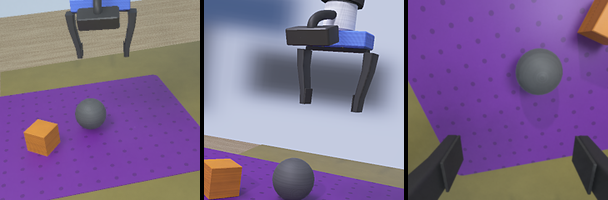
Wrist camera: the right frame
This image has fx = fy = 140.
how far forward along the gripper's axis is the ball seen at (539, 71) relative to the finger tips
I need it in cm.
Roughly 8.6 centimeters

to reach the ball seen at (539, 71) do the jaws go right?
Yes

